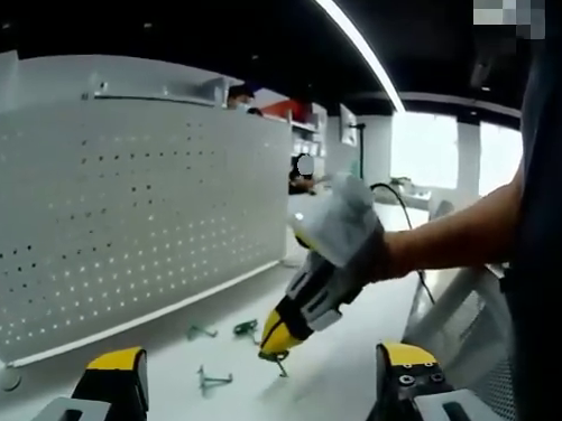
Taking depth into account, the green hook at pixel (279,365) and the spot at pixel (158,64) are 332.1 cm apart.
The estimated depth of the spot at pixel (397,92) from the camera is 403.3 cm.
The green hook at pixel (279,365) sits 25.4 cm from the camera.
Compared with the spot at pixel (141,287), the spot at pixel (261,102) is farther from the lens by 362.3 cm.
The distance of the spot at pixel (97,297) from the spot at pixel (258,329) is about 27.0 cm.
